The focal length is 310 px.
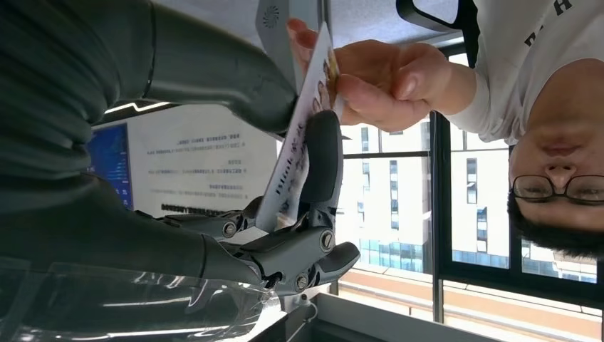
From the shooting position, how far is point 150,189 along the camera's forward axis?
14.185 ft

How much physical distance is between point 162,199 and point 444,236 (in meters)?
3.486

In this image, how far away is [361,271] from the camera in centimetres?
375.9

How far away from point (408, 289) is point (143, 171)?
388.6cm

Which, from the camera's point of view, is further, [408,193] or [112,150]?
[112,150]

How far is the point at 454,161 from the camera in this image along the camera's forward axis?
3.071m

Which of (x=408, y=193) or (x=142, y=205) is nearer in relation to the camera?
(x=408, y=193)

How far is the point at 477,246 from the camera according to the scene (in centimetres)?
295.0

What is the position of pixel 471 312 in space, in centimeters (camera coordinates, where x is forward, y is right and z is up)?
(306.0, 171.3, -138.1)

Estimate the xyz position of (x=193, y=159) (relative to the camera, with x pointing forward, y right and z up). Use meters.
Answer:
(3.800, -1.343, 0.191)

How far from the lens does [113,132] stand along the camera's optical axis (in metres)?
4.967

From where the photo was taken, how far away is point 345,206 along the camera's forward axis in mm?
3834

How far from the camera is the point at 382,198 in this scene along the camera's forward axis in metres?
3.543

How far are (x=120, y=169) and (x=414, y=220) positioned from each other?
4.289 metres

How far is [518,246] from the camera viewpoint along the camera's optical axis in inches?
108.09

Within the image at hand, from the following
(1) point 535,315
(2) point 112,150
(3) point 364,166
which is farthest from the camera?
(2) point 112,150

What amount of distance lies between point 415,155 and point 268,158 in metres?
1.559
